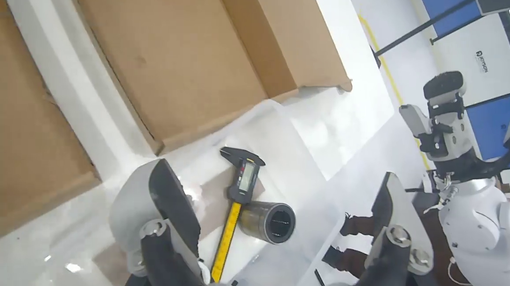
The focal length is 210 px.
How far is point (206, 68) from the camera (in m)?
0.304
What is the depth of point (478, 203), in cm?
29.9
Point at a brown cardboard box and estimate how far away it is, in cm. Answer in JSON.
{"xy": [204, 18], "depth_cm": 31.2}
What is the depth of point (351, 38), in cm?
56.2
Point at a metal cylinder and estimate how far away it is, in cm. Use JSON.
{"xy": [271, 223], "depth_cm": 26.5}
